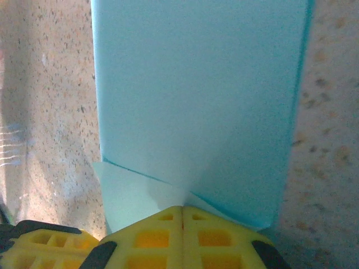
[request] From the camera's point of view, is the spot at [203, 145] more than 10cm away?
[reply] no
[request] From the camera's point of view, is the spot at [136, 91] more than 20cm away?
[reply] no
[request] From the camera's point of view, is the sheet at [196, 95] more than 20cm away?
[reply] no
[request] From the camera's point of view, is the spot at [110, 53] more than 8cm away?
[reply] yes
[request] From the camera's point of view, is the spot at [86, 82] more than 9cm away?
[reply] yes
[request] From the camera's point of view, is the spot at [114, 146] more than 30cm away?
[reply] no
